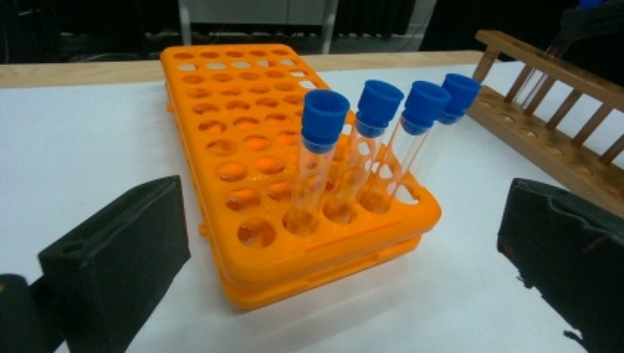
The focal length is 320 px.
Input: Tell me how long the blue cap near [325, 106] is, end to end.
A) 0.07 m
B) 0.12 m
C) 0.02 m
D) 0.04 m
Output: C
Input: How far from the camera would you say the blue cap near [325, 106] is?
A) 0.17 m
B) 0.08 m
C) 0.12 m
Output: C
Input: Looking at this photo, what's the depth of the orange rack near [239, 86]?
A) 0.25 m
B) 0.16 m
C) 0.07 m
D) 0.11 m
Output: A
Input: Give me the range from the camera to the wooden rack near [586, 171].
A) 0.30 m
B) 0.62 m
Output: A
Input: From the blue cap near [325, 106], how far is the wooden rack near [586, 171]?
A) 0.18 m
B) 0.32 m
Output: B
